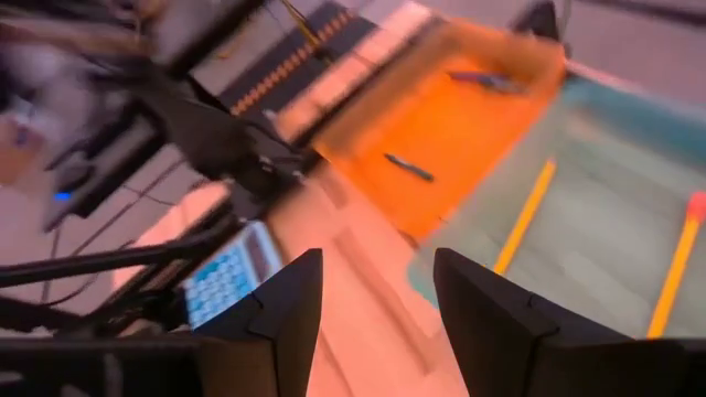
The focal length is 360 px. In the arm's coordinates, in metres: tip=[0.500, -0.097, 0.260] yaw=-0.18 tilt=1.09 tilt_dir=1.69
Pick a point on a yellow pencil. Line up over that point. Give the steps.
Yellow pencil: pixel (545, 176)
Spot straight below the gripper: (522, 392)
Gap right in the image ≈ 0.077 m
Gap up in the image ≈ 0.199 m
Image right, in the arm's axes = (cos(yaw), sin(yaw)) = (cos(-0.18), sin(-0.18)) = (0.984, -0.179)
Image up, in the arm's axes = (-sin(yaw), cos(yaw)) = (0.179, 0.984)
Move = gap right × image right + gap up × image up = 0.077 × (0.984, -0.179) + 0.199 × (0.179, 0.984) = (0.111, 0.182) m
Goal = tip + move = (0.500, -0.097) + (0.111, 0.182) = (0.611, 0.085) m
Length of the move = √(0.111² + 0.182²) = 0.213 m
Lined up to begin with (within 0.02 m)? 0.213 ≥ 0.02, so no
